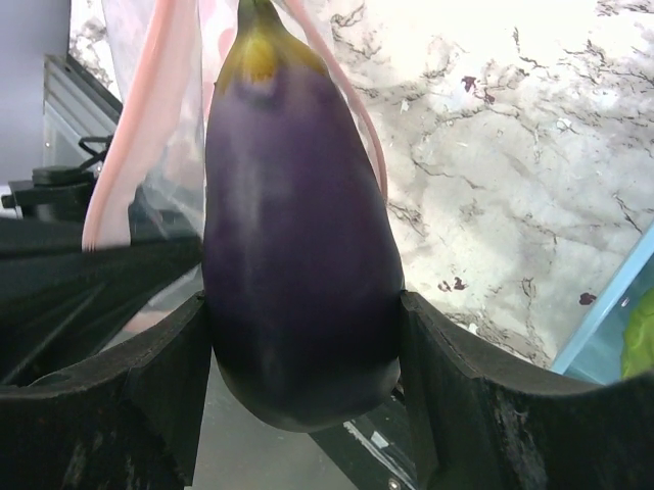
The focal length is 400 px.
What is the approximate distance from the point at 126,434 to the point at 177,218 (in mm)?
82

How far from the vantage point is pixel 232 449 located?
527 millimetres

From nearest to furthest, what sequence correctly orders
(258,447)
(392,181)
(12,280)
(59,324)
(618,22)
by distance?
(12,280)
(59,324)
(618,22)
(392,181)
(258,447)

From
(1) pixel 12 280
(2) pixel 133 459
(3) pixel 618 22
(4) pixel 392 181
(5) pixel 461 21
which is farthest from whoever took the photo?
(4) pixel 392 181

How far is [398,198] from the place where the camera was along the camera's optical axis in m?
0.302

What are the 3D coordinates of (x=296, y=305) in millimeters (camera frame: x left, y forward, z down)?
(10, 118, 17)

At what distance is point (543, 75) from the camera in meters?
0.228

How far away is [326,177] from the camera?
118mm

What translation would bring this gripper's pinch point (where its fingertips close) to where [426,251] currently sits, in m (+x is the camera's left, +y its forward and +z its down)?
(-0.078, 0.149, -0.017)

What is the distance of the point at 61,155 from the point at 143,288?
23.87 inches

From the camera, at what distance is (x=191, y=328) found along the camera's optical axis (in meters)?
0.118

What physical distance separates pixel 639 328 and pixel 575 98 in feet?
0.418

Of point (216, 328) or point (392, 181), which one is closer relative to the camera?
point (216, 328)

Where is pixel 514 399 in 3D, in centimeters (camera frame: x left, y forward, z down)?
(-3.0, 6.4, 2.5)

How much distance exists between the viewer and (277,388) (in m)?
0.123

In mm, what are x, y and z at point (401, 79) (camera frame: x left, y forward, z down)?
(-49, 278, -118)

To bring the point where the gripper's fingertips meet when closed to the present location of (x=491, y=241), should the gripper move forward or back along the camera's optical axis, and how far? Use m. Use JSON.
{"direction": "forward", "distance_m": 0.119}

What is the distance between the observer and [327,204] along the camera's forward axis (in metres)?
0.118

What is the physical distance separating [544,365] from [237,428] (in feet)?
1.660

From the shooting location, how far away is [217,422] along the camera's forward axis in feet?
1.750

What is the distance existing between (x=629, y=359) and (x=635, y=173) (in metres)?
0.101

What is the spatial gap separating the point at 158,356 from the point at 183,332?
0.016 metres

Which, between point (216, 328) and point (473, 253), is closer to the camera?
point (216, 328)

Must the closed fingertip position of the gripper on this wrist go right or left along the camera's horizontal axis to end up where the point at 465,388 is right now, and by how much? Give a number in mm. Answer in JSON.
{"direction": "right", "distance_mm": 35}

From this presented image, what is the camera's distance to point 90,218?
128 millimetres

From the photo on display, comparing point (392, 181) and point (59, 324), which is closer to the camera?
point (59, 324)

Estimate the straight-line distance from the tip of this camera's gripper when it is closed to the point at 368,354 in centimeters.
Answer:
3.1
